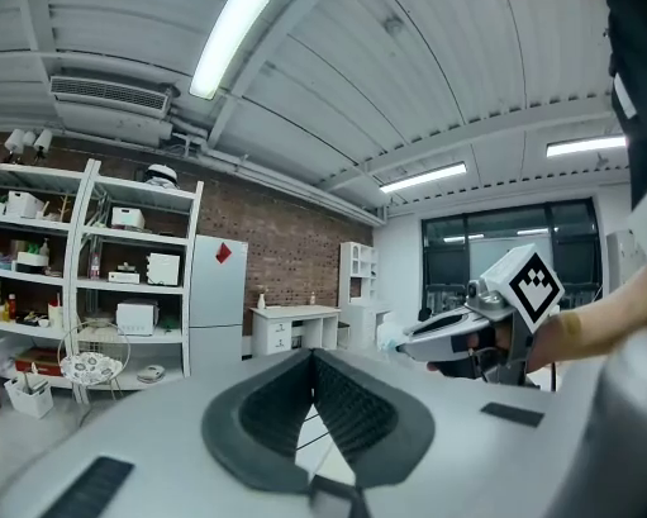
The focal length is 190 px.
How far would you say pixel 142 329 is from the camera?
1.112 m

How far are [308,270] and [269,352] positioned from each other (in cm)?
149.6

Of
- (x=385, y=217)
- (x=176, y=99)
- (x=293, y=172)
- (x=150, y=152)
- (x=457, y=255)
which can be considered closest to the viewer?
(x=176, y=99)

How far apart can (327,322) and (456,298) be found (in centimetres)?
273.8

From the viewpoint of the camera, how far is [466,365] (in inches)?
7.00

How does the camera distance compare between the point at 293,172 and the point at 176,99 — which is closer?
the point at 176,99

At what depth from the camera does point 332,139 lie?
7.124 ft

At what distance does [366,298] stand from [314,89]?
3641 millimetres

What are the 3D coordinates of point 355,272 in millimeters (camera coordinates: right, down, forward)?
(614, 270, 3682)

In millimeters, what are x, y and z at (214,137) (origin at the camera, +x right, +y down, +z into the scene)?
(-1207, -1385, 1748)

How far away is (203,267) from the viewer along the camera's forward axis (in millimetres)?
1532

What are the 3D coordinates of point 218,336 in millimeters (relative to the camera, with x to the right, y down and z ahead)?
(-989, 741, 1590)

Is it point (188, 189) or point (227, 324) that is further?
point (188, 189)

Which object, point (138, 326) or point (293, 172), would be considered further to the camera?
point (293, 172)

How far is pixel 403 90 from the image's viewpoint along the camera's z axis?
1.377 meters

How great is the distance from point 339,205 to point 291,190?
0.982 metres

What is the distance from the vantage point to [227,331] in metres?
1.656

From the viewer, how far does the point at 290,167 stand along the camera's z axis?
280.8cm

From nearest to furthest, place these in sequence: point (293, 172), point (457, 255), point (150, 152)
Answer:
point (150, 152) → point (293, 172) → point (457, 255)

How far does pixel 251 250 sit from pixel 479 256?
414.8 cm

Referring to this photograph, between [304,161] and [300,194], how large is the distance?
510 mm

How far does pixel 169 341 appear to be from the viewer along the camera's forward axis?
1250mm

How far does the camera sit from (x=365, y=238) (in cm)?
441.0
